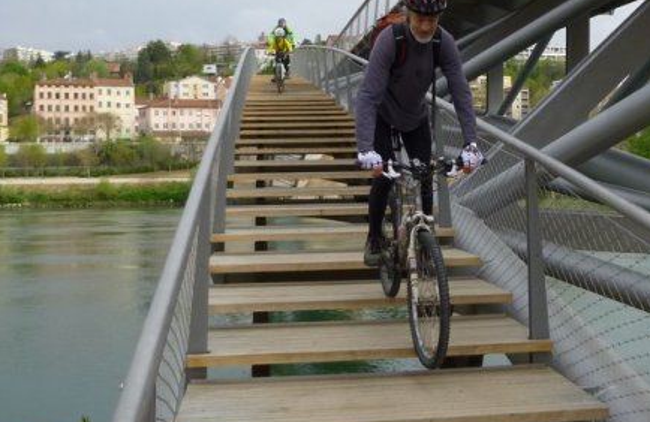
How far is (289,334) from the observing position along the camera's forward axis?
16.2 ft

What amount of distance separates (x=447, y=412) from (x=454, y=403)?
14 centimetres

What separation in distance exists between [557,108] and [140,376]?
250 inches

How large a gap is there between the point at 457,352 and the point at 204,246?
1.39 m

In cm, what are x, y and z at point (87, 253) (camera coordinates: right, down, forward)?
(-1021, 185, 4350)

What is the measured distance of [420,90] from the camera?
526 cm

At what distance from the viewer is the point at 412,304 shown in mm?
4717

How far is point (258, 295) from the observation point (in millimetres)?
5606

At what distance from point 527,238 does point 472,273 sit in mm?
1389

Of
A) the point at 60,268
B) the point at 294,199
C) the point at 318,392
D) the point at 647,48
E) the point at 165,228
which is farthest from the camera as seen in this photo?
the point at 165,228

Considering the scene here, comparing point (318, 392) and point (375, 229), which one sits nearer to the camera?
point (318, 392)

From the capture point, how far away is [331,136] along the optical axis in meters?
12.6

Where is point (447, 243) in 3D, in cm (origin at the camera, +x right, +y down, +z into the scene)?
(83, 22, 666)

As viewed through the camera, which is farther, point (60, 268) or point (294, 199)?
point (60, 268)

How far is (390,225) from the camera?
18.0ft

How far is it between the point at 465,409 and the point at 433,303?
75 centimetres

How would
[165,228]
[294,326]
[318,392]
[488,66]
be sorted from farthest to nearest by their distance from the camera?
[165,228]
[488,66]
[294,326]
[318,392]

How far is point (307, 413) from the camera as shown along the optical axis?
12.7ft

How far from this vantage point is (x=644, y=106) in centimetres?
629

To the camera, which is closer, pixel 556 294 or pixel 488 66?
pixel 556 294

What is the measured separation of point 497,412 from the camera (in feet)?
12.4

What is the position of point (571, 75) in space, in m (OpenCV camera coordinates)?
(1.98, -1.09, 7.80)

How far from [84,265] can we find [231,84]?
2944 cm
